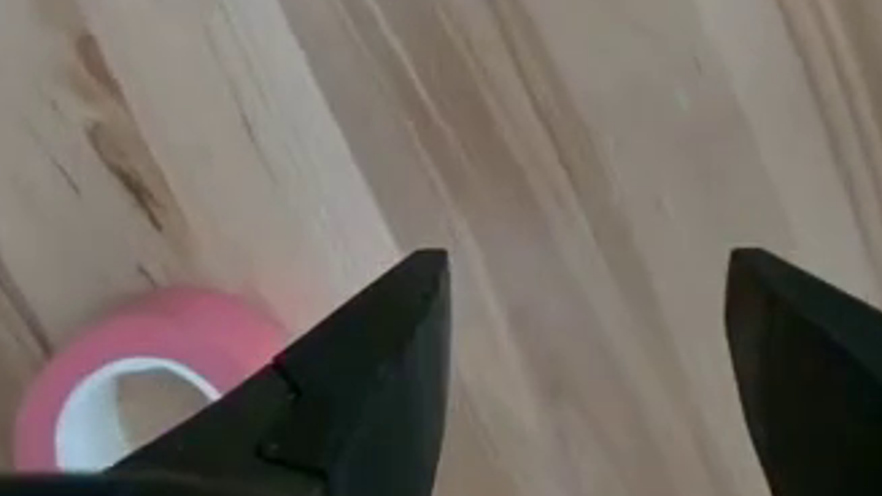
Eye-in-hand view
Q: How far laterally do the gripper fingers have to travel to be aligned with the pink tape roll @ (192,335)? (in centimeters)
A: 8.4 centimeters left
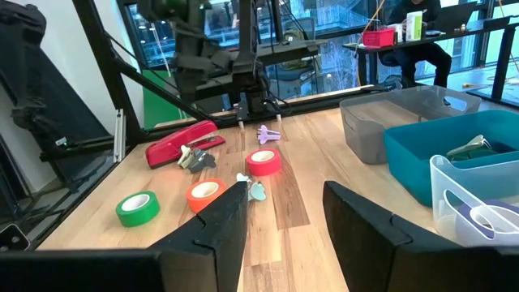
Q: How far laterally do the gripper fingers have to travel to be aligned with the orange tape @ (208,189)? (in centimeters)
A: 10.4 centimeters left
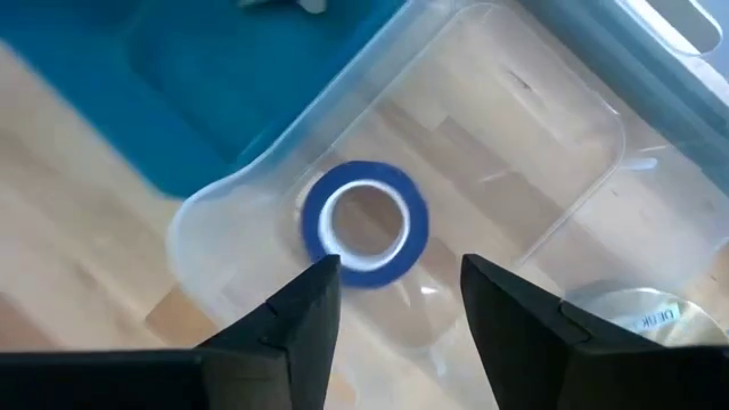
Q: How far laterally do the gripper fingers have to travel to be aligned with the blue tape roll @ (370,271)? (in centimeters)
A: 1.1 centimeters left
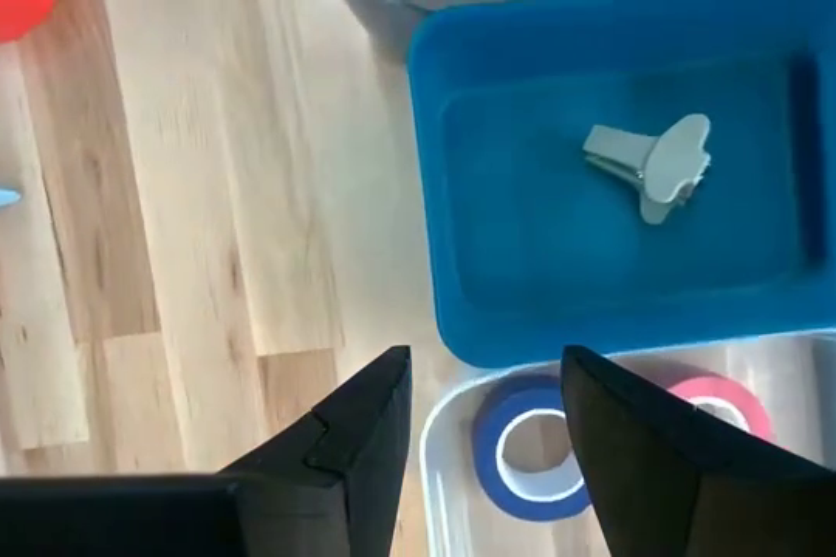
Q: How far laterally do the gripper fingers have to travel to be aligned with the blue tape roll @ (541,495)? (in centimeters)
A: 3.2 centimeters right
